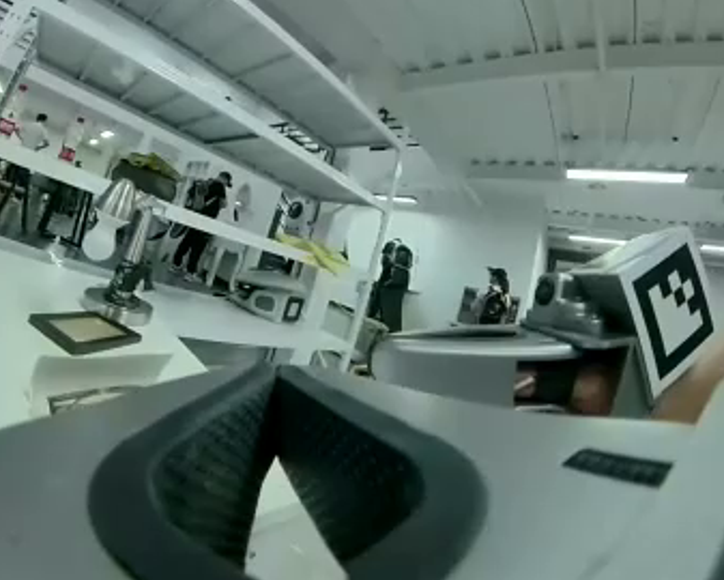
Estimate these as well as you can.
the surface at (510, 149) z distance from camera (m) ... 3.57
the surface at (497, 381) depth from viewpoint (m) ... 0.17
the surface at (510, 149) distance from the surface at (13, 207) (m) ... 5.63
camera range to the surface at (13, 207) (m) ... 2.06
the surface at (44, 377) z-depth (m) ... 0.23
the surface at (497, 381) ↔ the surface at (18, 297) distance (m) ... 0.66
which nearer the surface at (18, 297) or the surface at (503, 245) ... surface at (18, 297)
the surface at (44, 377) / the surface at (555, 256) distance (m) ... 6.93
